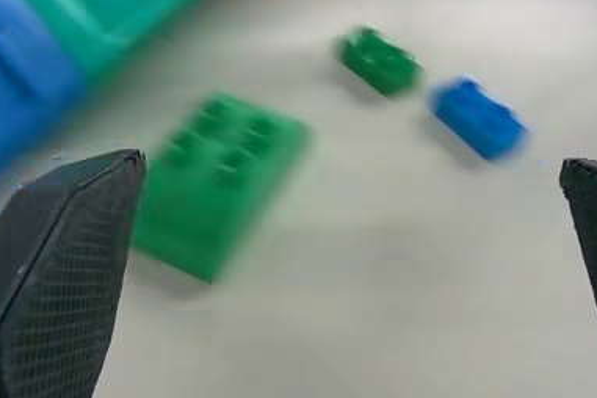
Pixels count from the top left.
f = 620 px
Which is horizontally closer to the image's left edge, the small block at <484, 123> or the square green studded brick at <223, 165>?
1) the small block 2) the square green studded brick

2

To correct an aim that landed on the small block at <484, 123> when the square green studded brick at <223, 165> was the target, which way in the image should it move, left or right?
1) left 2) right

1

